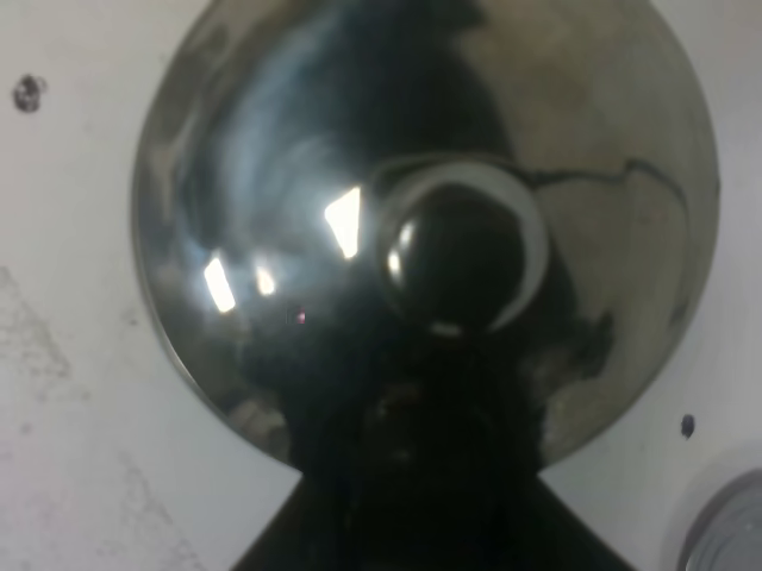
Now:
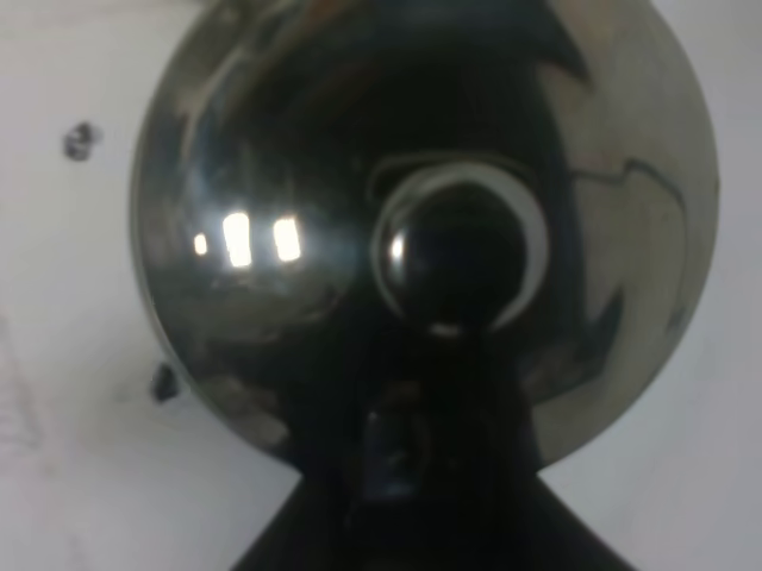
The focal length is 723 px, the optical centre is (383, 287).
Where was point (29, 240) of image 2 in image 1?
[7, 193]
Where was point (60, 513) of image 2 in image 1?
[102, 431]
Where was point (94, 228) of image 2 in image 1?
[62, 171]
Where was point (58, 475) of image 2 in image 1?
[92, 398]
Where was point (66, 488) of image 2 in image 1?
[101, 408]
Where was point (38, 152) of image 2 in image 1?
out of view
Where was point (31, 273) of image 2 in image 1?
[17, 221]
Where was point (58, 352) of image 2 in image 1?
[61, 288]
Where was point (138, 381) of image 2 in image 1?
[142, 304]
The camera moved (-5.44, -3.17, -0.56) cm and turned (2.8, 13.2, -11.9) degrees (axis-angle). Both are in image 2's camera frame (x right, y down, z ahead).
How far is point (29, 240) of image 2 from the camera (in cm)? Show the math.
In image 1: (7, 193)
Lens distortion: small
Corrected for the turn = (7, 193) rotated by (-2.8, -13.2, 11.9) degrees = (-202, 110)
Disparity in x = -202 − 29 = -231 px
Pixels from centre = -202 − 383 = -585 px
Depth = (focal length × move right − pixels from centre × move ahead) / disparity = (723 × (-5.44) − (-585) × (-0.56)) / (-231) = (-3933.12 − 327.6) / (-231) = -4260.72 / (-231) = 18.4 cm
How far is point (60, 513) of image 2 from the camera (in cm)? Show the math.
In image 1: (102, 431)
Lens distortion: small
Corrected for the turn = (102, 431) rotated by (-2.8, -13.2, 11.9) degrees = (-149, 401)
Disparity in x = -149 − 60 = -209 px
Pixels from centre = -149 − 383 = -532 px
Depth = (focal length × move right − pixels from centre × move ahead) / disparity = (723 × (-5.44) − (-532) × (-0.56)) / (-209) = (-3933.12 − 297.92) / (-209) = -4231.04 / (-209) = 20.2 cm
